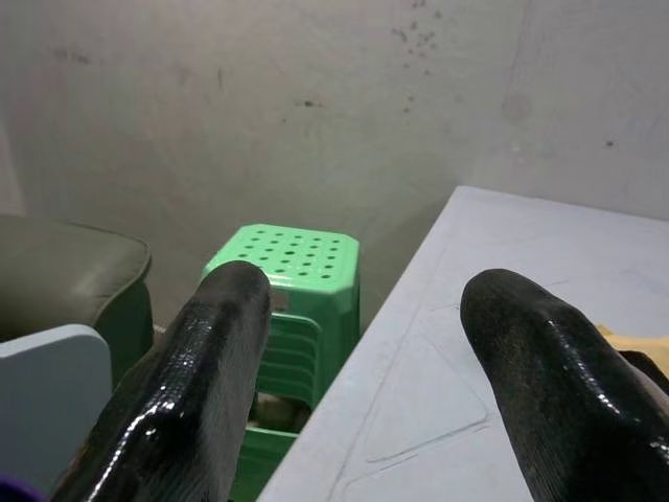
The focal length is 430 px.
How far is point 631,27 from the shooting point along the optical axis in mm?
799

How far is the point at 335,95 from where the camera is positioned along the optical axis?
0.891 metres

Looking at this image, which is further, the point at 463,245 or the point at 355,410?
the point at 463,245

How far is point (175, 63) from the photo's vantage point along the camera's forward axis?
0.977 meters

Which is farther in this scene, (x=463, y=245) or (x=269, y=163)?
(x=269, y=163)

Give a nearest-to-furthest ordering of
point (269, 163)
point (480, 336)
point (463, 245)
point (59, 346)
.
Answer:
point (480, 336) < point (59, 346) < point (463, 245) < point (269, 163)

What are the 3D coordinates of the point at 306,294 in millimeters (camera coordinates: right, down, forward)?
(-53, 75, 709)

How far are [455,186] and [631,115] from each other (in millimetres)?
356

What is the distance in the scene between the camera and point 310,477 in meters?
0.202

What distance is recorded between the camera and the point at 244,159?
100.4 cm

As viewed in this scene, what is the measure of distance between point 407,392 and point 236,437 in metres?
0.206

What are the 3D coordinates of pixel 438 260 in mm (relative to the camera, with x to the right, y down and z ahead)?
(113, 13, 479)

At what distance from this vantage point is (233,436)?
0.237 feet

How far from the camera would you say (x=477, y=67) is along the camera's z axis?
2.714 ft

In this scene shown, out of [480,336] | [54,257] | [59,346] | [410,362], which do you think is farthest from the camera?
[54,257]

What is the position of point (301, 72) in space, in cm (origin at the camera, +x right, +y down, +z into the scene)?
(-7.8, -37.3, 89.5)

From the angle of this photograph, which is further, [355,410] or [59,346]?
[59,346]

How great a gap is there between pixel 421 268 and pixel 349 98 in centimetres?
55.0

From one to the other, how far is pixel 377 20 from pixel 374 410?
0.802 m

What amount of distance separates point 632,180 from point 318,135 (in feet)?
2.113

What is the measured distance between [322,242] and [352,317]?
17.2cm

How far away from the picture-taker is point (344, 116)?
89.9 cm

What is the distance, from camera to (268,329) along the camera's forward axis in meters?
0.106
